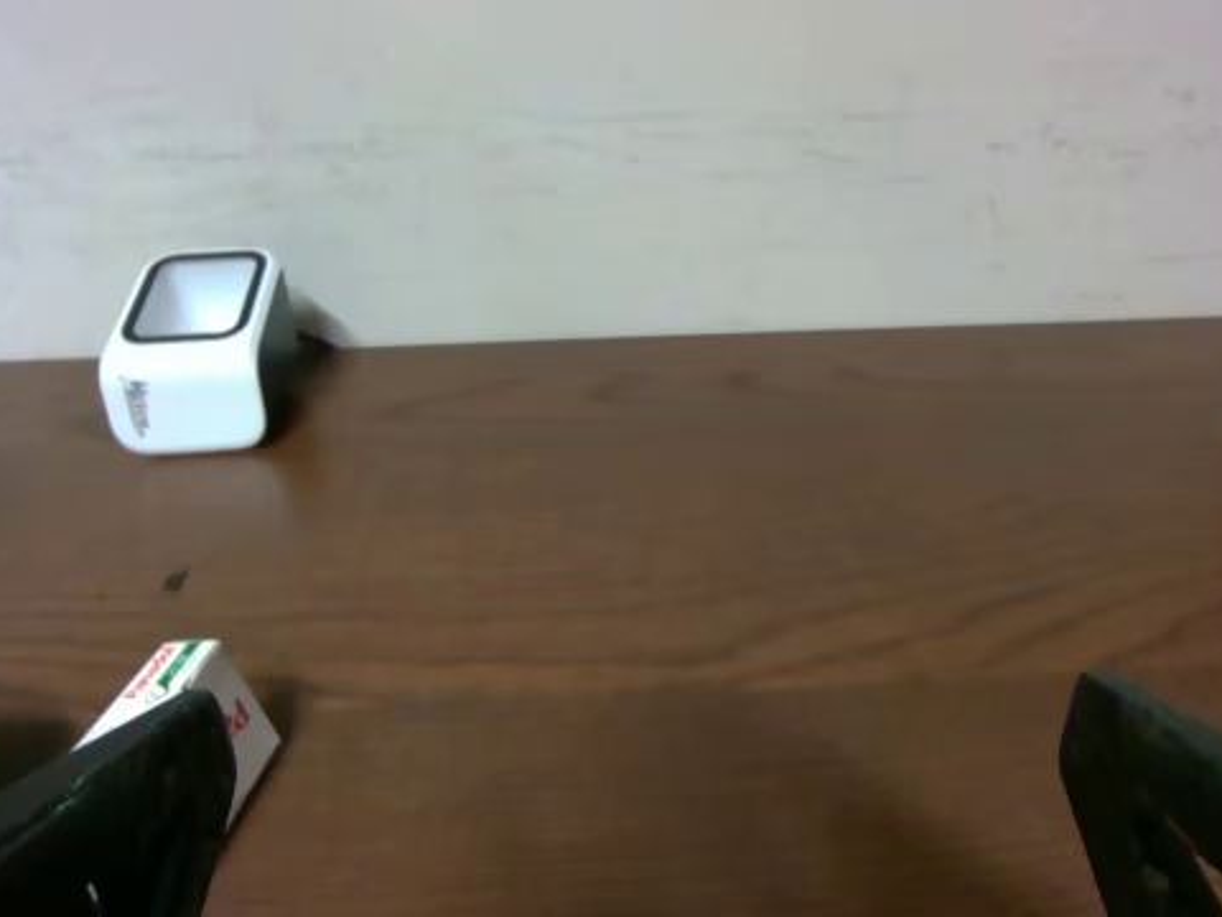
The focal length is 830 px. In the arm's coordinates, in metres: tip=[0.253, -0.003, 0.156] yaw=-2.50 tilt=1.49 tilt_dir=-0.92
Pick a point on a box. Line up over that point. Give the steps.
Box: at (189, 663)
Spot straight below the gripper: below the picture
Error right in the picture ≈ -0.147 m
Error up in the picture ≈ 0.130 m
Picture right, in the arm's axes = (cos(yaw), sin(yaw)) = (cos(-2.50), sin(-2.50)) = (-0.801, -0.598)
Picture up, in the arm's axes = (-sin(yaw), cos(yaw)) = (0.598, -0.801)
Move = error right × picture right + error up × picture up = -0.147 × (-0.801, -0.598) + 0.130 × (0.598, -0.801) = (0.195, -0.016) m
Goal = tip + move = (0.253, -0.003) + (0.195, -0.016) = (0.448, -0.019) m
Distance to move = √(0.195² + (-0.016)²) = 0.196 m
Lined up already (within 0.02 m)? 0.196 ≥ 0.02, so no
